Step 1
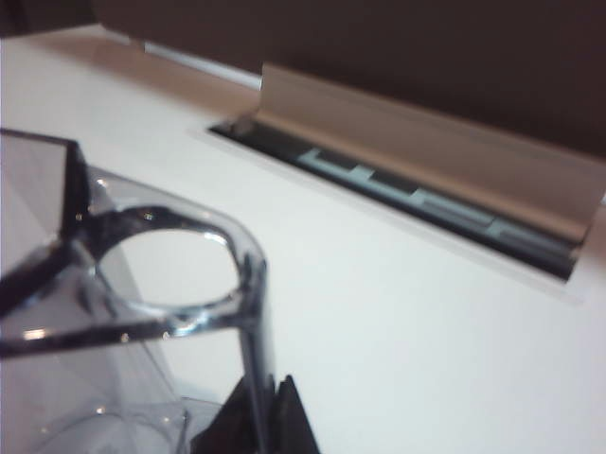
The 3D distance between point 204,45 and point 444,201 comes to 41 centimetres.
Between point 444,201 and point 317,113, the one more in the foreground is point 444,201.
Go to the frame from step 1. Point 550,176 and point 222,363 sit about 30 centimetres from each other.
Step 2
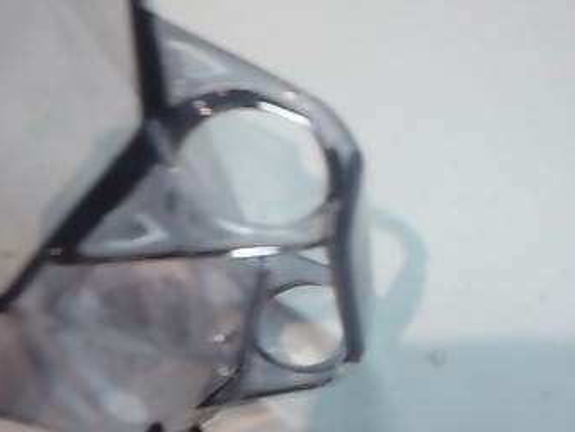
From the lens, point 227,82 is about 24 centimetres away.
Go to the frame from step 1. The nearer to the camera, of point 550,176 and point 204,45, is point 550,176.
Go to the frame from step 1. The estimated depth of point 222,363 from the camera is 23 centimetres.
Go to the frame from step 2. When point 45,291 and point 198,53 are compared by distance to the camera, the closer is point 45,291.
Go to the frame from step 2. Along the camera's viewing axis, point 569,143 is 21 centimetres out.
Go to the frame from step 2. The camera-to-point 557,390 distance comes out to 18 centimetres.
